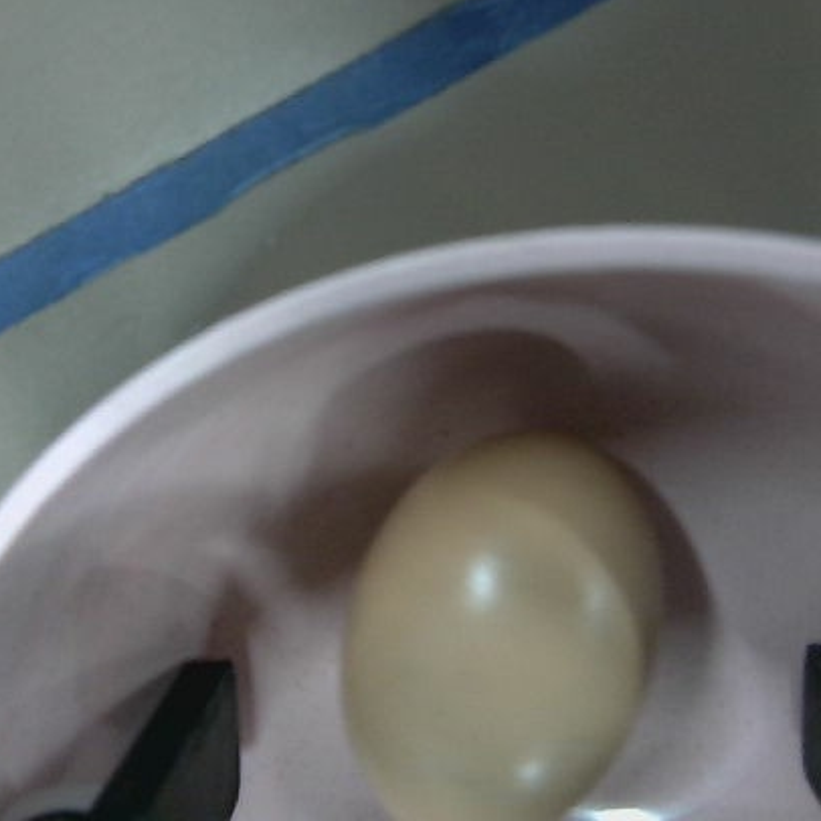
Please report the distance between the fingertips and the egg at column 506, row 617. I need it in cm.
4.1 cm.

